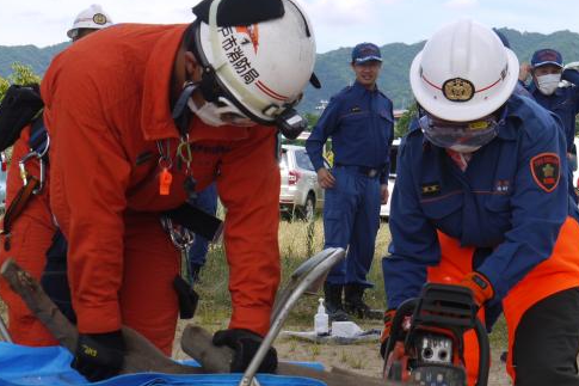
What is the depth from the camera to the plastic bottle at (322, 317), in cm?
907.0
